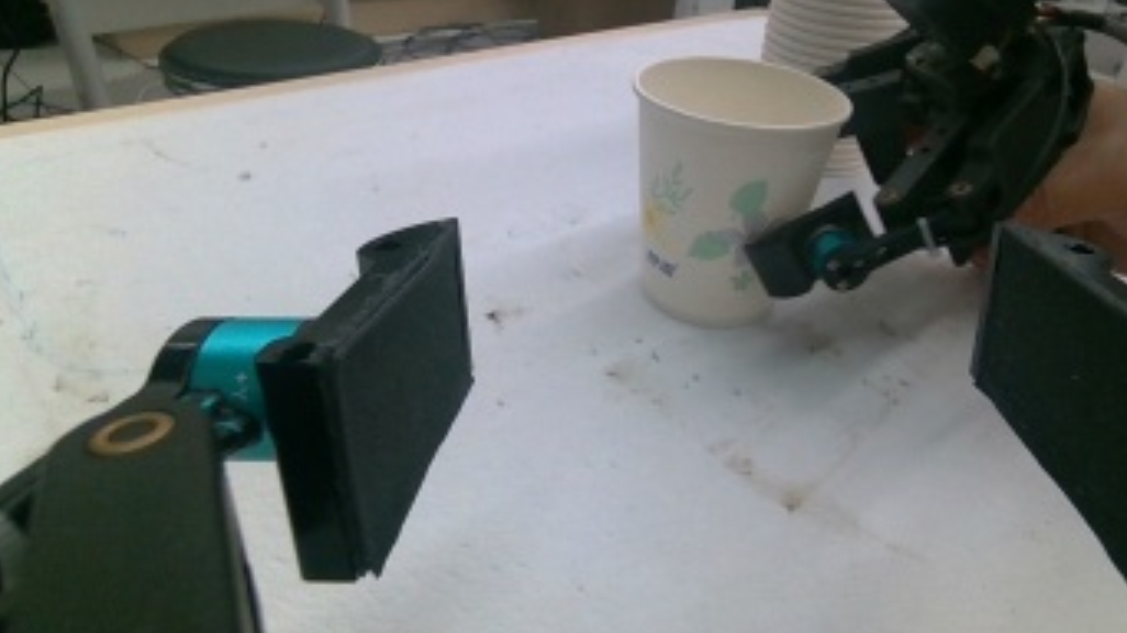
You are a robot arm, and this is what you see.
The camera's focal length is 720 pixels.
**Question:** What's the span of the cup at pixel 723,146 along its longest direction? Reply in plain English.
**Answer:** Best guess, 99 mm.

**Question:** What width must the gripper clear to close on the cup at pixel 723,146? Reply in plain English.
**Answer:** About 57 mm, judging by the image.

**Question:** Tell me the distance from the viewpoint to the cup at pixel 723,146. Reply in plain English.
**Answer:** Its depth is about 216 mm.

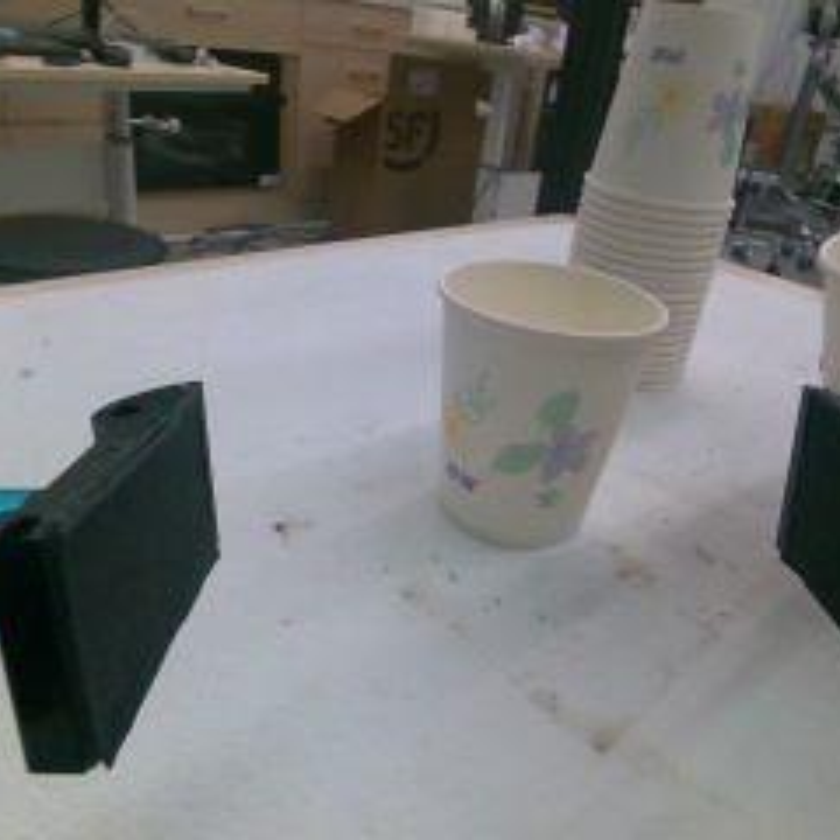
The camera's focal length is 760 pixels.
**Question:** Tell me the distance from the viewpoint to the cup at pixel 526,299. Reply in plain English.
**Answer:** Its depth is about 274 mm.

